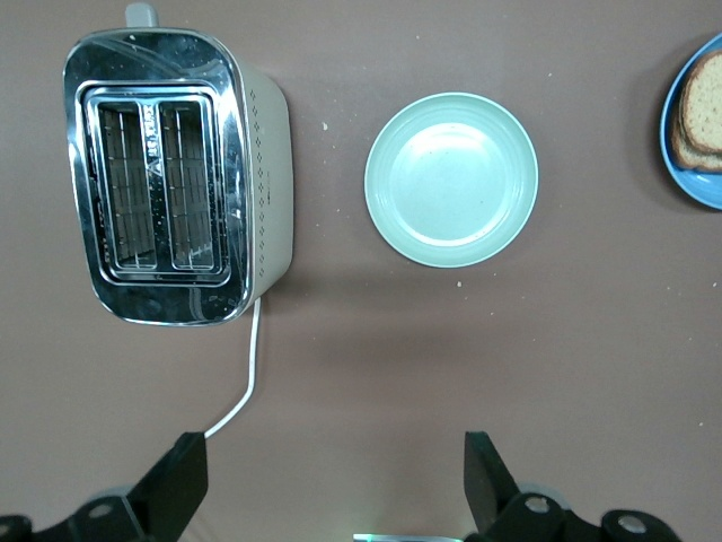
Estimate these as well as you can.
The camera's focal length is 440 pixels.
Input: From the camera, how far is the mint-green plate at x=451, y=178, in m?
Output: 0.520
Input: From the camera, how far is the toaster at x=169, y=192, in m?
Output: 0.373
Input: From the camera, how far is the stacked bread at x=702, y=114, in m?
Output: 0.463
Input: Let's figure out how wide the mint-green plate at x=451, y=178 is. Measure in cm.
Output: 20.1
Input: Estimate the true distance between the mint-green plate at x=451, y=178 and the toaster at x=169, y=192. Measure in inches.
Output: 12.2
